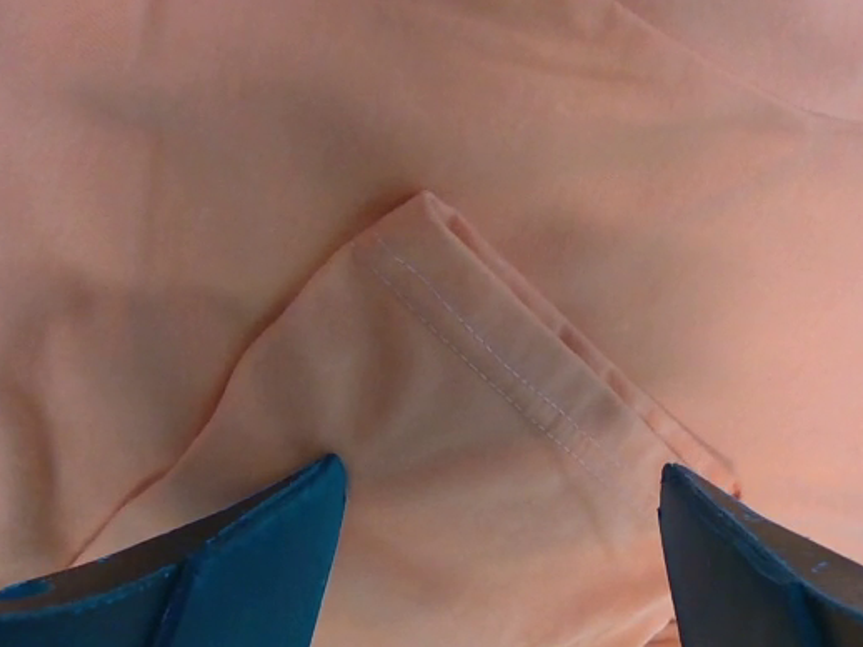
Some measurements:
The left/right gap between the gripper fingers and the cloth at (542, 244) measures 1.0 centimeters to the right.
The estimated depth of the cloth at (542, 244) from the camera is 14.4 centimeters.
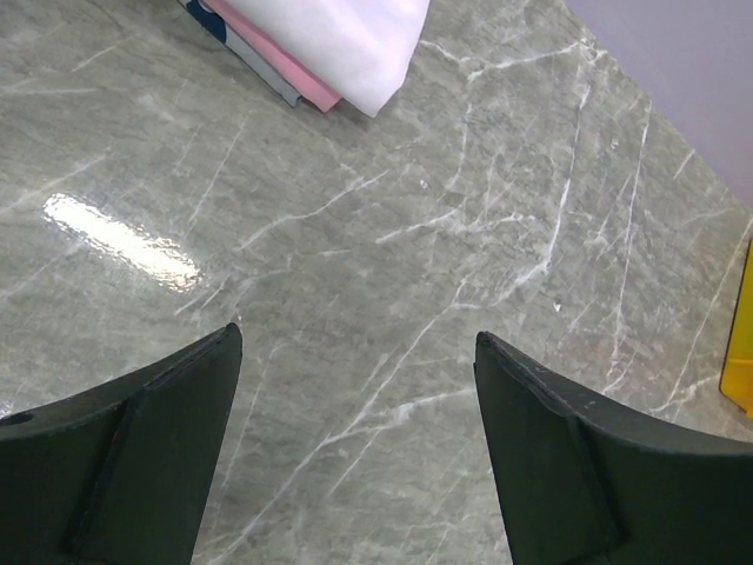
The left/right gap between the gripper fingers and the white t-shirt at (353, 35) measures 0.9 centimeters to the left.
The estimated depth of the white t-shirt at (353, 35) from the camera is 26.6 centimeters.
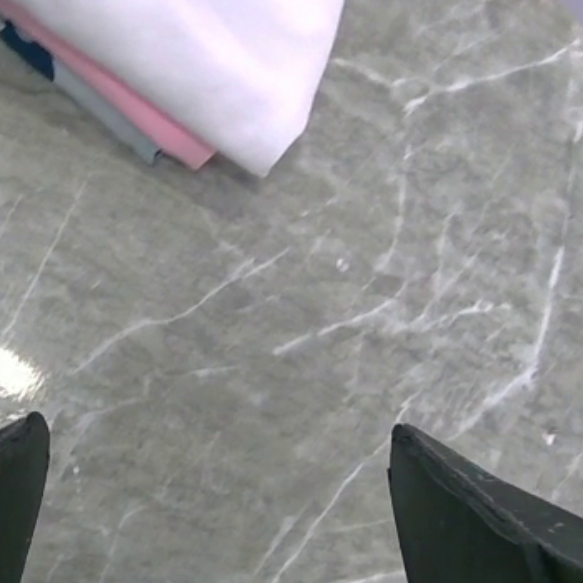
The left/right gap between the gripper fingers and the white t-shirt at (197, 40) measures 1.4 centimeters to the left.
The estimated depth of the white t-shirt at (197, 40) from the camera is 25.6 centimeters.
